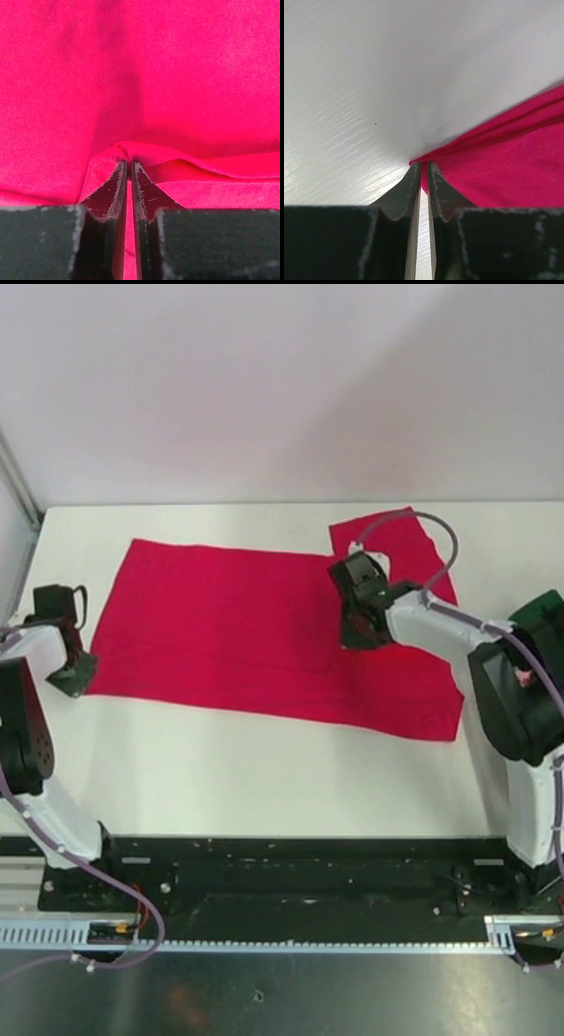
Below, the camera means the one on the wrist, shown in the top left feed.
Tell me the distance from the viewpoint to the spot at (18, 162).
About 18.0 cm.
What's the range from the camera to the spot at (102, 15)?
About 14.7 cm.
Let me know whether the spot at (162, 121) is farther from the camera than 10 cm. Return a boolean.
True
